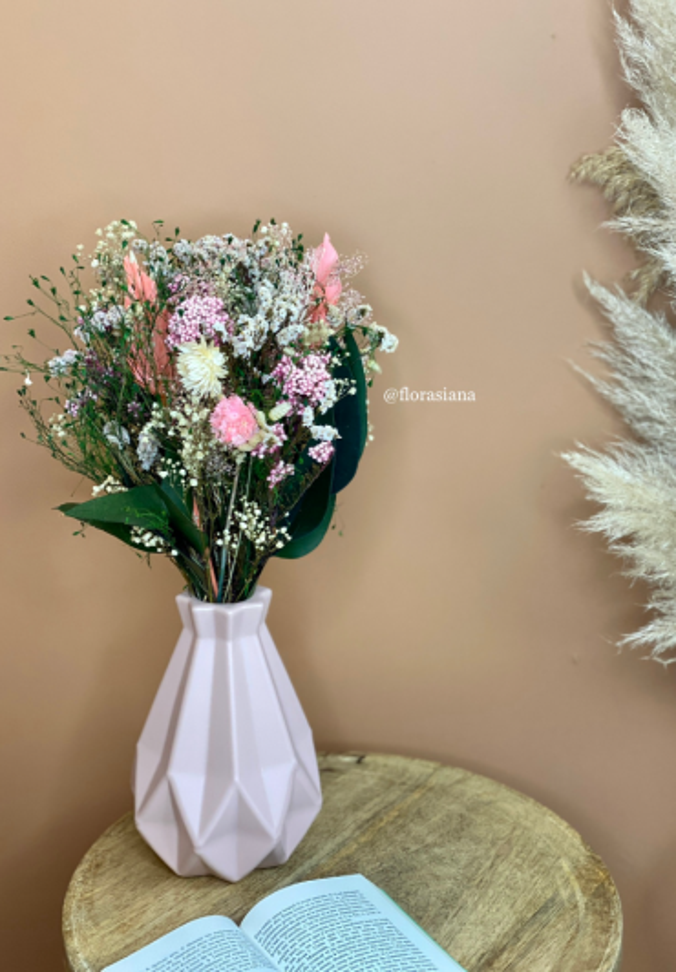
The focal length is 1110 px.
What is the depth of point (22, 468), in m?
1.014
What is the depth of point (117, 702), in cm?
105.9
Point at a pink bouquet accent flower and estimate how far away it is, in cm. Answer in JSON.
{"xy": [159, 333], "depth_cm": 80.8}
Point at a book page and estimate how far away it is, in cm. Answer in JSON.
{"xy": [198, 950], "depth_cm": 75.8}
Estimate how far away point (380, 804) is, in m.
0.950
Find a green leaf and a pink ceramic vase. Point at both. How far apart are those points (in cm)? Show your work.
Green leaf: at (349, 419), depth ≈ 86.1 cm
Pink ceramic vase: at (225, 748), depth ≈ 82.4 cm
Gap across the image ≈ 26.4 cm
Depth gap = 86.1 - 82.4 = 3.7 cm
Straight-line distance = √(gap across the image² + depth gap²) = √(26.4² + 3.7²) = 26.7 cm
